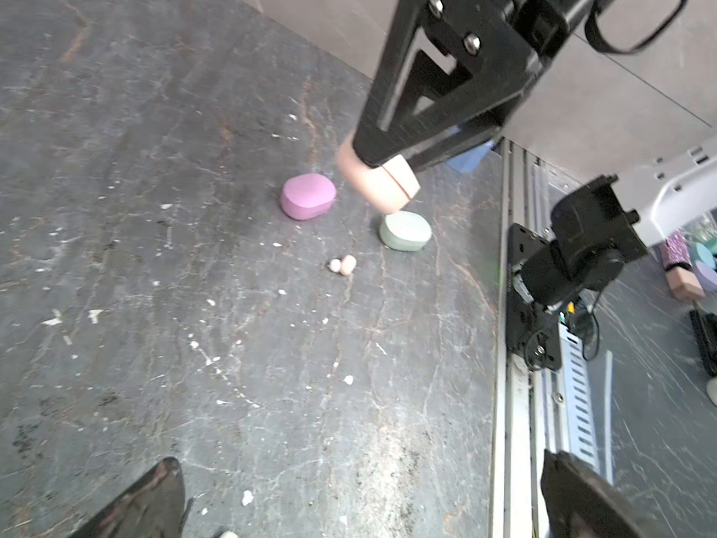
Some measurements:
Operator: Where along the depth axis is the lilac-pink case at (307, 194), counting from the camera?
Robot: Approx. 0.387 meters
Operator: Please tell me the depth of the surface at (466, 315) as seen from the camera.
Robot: Approx. 0.418 meters
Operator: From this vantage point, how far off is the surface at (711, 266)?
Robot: Approx. 0.658 meters
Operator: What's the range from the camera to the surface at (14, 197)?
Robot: Approx. 0.306 meters
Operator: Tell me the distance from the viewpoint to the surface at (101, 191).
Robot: Approx. 0.335 meters
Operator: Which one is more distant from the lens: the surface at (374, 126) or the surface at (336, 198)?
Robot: The surface at (336, 198)
